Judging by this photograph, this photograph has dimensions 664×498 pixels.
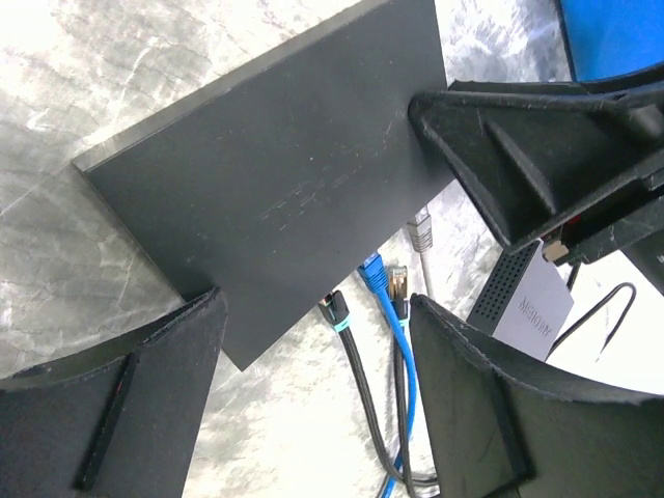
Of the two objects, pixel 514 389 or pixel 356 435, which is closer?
pixel 514 389

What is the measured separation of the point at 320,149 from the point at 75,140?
0.280 ft

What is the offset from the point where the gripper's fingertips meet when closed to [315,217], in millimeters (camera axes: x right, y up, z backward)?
(0, 32, -23)

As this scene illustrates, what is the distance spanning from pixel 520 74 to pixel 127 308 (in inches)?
11.41

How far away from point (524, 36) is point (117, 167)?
278 mm

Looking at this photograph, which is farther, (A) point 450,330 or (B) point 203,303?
(B) point 203,303

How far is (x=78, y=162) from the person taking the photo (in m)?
0.124

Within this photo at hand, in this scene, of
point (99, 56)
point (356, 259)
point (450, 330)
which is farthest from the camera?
point (356, 259)

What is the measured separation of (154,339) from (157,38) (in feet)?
0.338

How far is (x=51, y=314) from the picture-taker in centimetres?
14.1

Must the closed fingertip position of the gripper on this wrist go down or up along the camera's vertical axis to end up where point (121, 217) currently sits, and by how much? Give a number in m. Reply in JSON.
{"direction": "up", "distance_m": 0.028}

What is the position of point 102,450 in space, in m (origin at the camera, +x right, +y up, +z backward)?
(-0.041, -0.036, -0.073)

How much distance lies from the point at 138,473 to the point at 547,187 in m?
0.165

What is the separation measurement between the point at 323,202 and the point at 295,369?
105 mm

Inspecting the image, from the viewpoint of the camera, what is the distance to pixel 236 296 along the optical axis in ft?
0.521

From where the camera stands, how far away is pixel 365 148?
0.586 ft

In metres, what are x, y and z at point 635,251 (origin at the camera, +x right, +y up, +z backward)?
(0.129, 0.000, -0.170)

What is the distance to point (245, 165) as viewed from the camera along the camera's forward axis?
14.4 centimetres

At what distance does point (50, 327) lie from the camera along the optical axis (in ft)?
0.465

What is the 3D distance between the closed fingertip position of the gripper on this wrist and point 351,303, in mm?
96

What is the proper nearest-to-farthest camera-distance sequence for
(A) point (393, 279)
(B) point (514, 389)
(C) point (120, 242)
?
(B) point (514, 389)
(C) point (120, 242)
(A) point (393, 279)

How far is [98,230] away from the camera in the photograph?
0.467 feet

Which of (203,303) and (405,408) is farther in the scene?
(405,408)

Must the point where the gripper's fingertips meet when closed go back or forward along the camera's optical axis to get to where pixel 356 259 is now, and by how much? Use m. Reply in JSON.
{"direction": "forward", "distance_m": 0.048}

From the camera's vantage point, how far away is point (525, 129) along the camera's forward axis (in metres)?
0.161

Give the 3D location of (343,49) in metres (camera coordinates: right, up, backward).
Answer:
(0.005, 0.078, -0.156)

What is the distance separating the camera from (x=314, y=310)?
0.736 feet
